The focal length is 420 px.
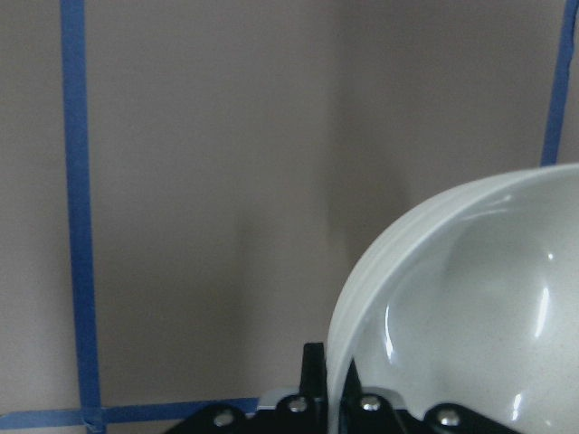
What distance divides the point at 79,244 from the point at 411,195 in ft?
0.560

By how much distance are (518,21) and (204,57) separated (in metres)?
0.163

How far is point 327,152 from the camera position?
21.4 cm

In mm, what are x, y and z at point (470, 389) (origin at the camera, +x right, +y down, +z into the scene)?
(89, 85, 208)

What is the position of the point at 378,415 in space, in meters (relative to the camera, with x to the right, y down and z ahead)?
(0.022, 0.051, 0.108)

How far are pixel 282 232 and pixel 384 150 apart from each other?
2.68 inches

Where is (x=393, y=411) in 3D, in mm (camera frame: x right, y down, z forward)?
(26, 51, 110)

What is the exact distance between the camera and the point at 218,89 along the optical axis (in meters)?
0.200

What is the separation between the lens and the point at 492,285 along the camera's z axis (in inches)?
8.06

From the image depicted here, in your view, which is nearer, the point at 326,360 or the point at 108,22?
the point at 326,360

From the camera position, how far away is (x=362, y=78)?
210 millimetres

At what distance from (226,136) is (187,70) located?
35 mm

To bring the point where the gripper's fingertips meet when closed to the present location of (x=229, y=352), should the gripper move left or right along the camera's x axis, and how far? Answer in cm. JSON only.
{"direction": "left", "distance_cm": 4.6}

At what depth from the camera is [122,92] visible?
0.637ft

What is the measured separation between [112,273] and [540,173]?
0.193 meters

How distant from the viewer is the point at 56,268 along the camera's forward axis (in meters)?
0.204

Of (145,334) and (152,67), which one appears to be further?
(145,334)

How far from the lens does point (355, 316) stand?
0.457 ft

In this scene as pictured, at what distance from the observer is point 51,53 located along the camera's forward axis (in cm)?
18.6

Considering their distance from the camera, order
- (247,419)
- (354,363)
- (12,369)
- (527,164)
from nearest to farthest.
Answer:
1. (247,419)
2. (354,363)
3. (12,369)
4. (527,164)

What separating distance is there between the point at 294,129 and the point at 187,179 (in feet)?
0.191

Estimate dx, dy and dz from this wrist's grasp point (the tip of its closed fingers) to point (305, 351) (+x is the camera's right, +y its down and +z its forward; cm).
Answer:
(-0.8, -1.0, -0.9)

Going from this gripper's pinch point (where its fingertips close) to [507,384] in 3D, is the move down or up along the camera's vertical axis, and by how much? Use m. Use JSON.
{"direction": "down", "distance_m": 0.022}

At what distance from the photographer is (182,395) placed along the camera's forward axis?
0.743 ft

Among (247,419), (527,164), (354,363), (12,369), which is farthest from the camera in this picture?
(527,164)

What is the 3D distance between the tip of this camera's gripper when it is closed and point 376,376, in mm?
57

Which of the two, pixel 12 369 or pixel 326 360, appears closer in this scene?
pixel 326 360
